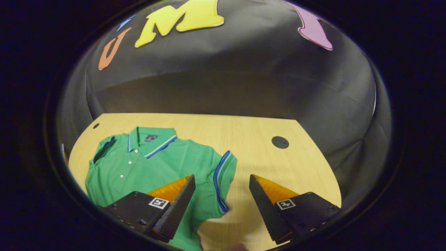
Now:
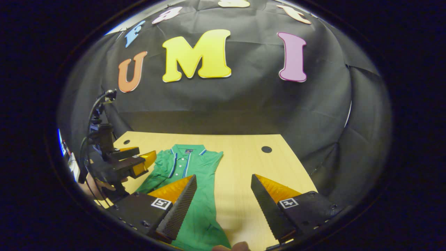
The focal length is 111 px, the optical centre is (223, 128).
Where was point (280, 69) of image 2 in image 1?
[299, 26]
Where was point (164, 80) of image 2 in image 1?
[136, 45]
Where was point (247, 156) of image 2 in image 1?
[247, 154]
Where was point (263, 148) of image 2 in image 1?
[275, 140]
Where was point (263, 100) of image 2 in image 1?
[276, 60]
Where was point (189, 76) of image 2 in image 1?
[164, 33]
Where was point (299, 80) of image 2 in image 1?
[326, 46]
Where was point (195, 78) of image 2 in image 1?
[171, 34]
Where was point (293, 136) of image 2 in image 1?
[313, 124]
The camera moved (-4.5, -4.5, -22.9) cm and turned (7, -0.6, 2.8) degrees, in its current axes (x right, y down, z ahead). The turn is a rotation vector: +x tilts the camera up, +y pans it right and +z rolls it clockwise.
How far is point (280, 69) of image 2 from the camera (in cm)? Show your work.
Match in image 1: (299, 26)
Lens distortion: too large to triangulate
Estimated depth ≈ 37.2 cm
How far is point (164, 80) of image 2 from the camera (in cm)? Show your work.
Match in image 1: (136, 45)
Lens distortion: too large to triangulate
Estimated depth ≈ 45.7 cm
